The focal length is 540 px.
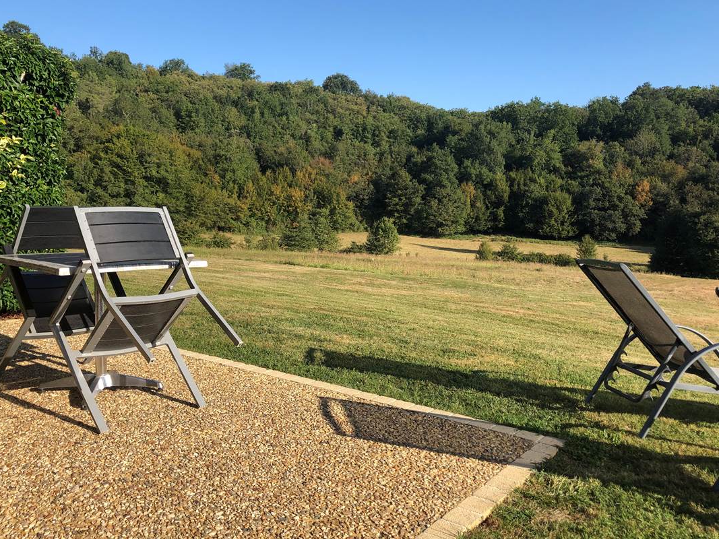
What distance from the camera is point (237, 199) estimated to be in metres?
54.9

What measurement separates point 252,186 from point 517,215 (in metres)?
33.3

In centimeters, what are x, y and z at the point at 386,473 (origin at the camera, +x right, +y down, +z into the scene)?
(15, 113, 298)

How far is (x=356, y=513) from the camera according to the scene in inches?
100

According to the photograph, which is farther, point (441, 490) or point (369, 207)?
point (369, 207)

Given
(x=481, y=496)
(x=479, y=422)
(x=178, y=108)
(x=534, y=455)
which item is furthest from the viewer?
(x=178, y=108)

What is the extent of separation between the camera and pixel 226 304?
29.7 feet

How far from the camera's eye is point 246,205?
55182mm

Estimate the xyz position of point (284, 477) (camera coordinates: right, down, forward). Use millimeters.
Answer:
(-409, 1125, 2903)

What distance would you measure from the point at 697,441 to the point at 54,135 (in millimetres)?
7414

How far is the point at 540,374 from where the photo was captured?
5463 millimetres

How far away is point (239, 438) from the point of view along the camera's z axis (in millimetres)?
3431

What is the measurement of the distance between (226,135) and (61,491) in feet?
220

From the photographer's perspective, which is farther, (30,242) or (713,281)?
(713,281)

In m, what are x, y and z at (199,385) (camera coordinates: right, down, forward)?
(-1.35, 0.97, 4.52)

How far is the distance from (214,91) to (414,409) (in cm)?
7379

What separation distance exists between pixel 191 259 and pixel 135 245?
19.4 inches

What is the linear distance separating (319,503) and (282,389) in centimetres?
190

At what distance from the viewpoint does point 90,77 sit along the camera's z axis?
58.2m

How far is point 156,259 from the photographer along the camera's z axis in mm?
3773

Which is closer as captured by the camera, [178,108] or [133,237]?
[133,237]

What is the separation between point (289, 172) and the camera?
64348mm

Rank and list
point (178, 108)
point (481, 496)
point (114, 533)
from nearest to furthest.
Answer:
1. point (114, 533)
2. point (481, 496)
3. point (178, 108)
